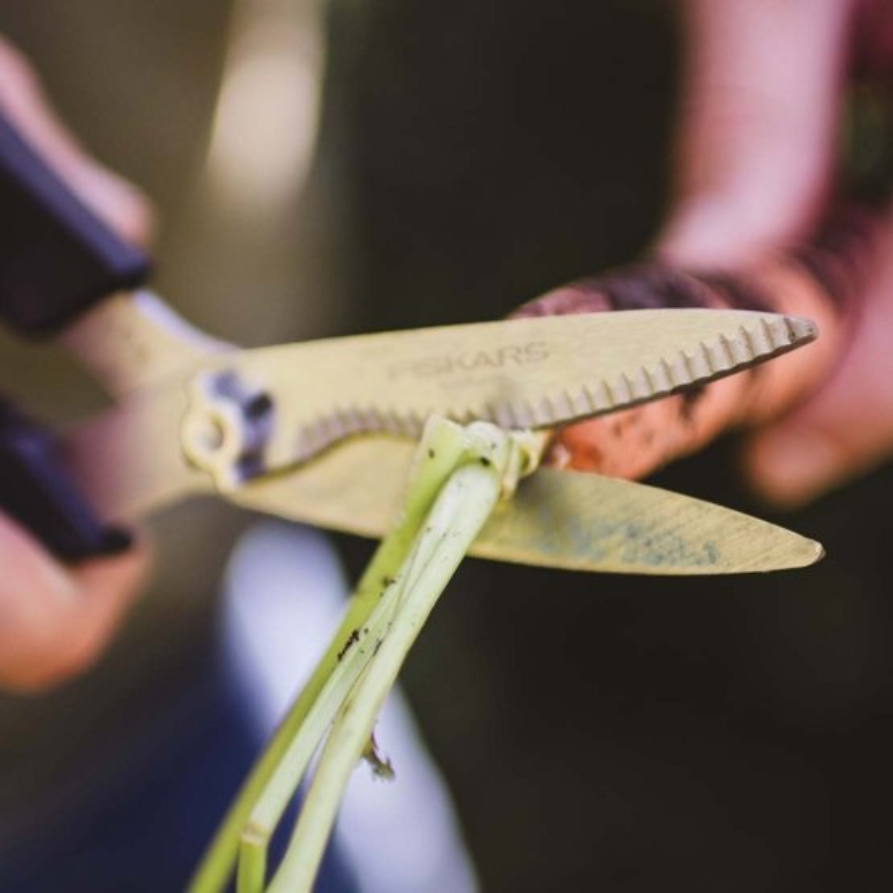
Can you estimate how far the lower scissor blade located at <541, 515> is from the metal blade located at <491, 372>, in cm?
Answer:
2.1 cm
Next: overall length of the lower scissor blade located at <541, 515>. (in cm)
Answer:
8.3 cm
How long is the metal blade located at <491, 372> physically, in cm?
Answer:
8.7 cm
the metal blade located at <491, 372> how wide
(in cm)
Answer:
1.4 cm
